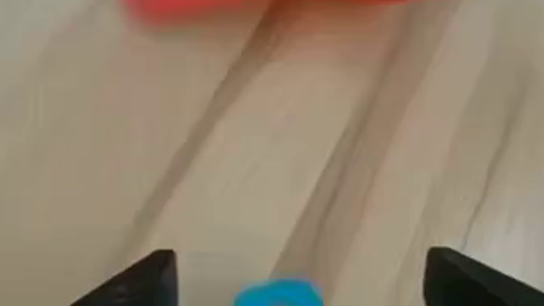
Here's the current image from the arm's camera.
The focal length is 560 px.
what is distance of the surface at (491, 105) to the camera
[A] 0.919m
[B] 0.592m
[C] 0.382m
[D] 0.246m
D

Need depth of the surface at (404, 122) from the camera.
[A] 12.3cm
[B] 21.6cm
B

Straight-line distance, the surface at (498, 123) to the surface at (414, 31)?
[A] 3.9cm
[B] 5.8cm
B

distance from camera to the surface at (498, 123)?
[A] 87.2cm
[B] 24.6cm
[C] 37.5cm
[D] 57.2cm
B

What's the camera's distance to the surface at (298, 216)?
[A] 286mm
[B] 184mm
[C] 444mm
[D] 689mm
B

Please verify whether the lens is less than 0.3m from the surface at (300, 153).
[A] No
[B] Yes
B

